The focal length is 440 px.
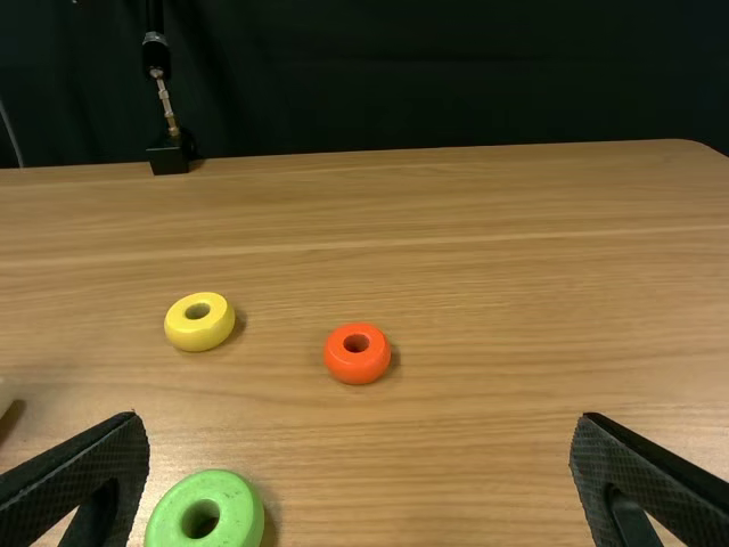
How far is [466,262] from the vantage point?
0.387 m

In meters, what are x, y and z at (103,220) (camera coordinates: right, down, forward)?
(-0.275, -0.060, 0.476)

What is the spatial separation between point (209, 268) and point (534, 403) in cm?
28.6

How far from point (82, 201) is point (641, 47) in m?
0.740

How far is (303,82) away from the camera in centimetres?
62.8

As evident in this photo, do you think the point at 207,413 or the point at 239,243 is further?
the point at 239,243

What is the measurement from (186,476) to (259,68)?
55.5 centimetres

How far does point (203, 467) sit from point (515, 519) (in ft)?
0.543

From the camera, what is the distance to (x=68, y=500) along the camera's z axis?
72 millimetres

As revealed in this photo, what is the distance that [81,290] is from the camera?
378 mm

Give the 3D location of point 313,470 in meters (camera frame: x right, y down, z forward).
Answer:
(-0.024, 0.106, 0.239)

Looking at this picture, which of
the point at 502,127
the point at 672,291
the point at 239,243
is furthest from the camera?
the point at 502,127

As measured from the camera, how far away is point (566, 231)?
1.381 ft

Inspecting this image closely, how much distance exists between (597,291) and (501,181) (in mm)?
205

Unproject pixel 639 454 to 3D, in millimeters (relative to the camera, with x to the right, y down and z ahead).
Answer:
(46, 29, 72)

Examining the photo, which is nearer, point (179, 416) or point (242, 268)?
point (179, 416)

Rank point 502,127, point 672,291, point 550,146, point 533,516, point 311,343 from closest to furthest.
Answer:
point 533,516 < point 311,343 < point 672,291 < point 550,146 < point 502,127

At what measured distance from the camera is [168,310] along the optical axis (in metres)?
0.350

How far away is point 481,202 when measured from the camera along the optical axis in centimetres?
47.4

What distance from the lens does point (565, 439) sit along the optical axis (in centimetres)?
24.8

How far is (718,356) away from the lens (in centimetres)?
29.2

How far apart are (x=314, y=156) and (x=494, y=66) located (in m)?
0.278

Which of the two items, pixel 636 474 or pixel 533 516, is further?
pixel 533 516
